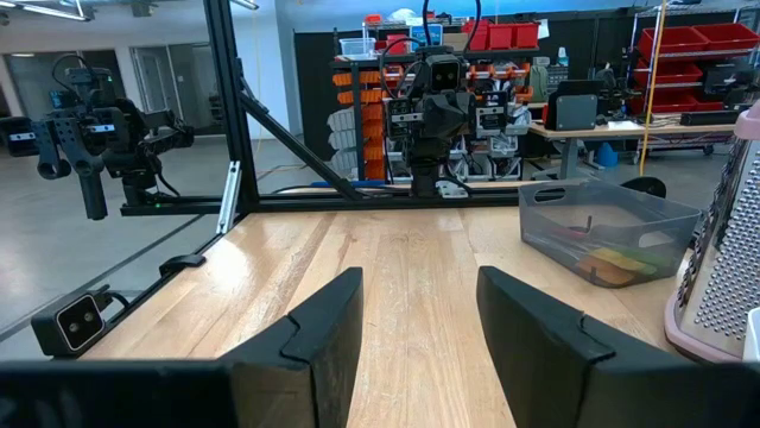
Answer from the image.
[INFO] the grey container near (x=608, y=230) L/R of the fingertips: right
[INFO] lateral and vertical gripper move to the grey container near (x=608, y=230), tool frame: right: 243 mm; down: 112 mm
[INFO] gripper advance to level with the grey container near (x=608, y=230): 307 mm
